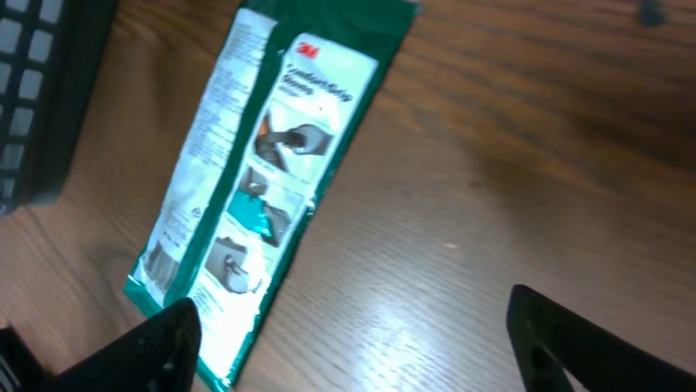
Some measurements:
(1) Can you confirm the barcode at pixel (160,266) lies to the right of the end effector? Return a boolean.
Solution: false
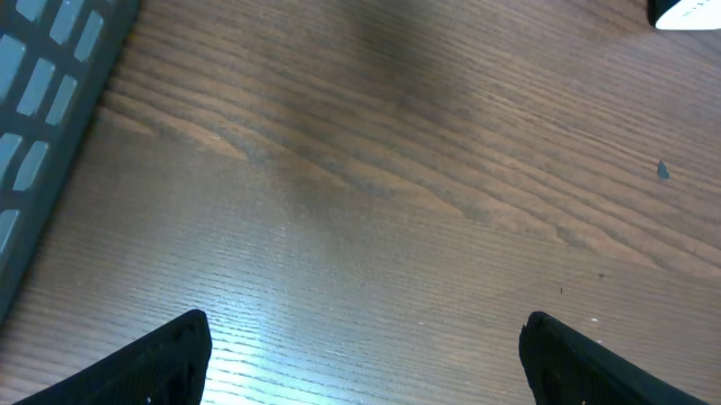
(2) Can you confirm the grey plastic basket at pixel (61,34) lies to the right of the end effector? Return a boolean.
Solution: false
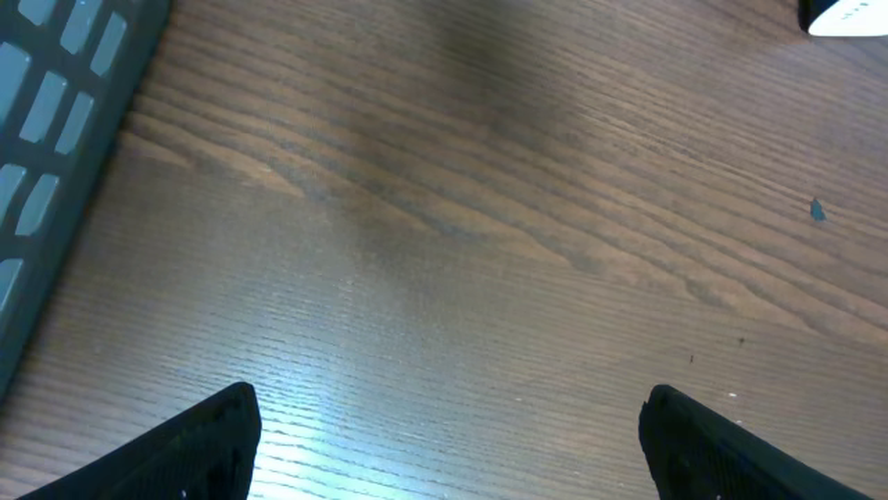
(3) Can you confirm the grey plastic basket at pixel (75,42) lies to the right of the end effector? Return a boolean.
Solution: false
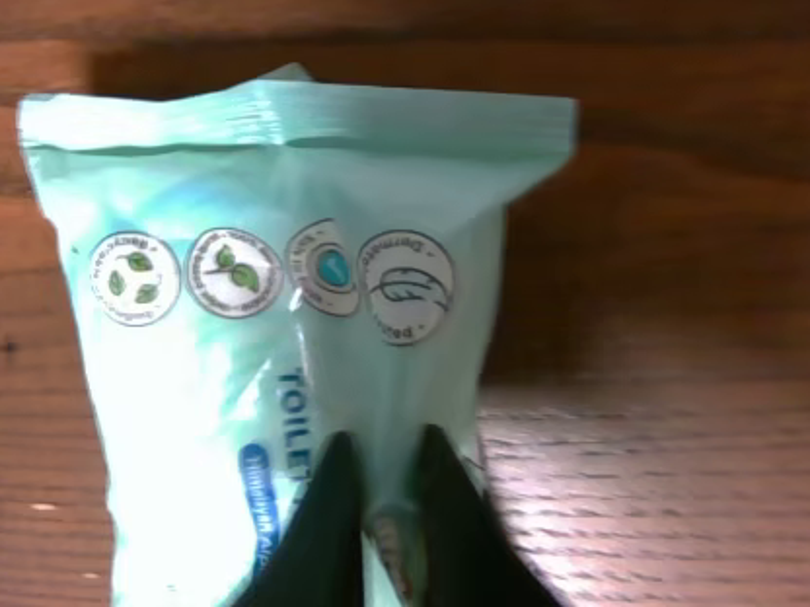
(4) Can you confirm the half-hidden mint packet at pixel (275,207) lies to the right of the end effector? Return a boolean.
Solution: false
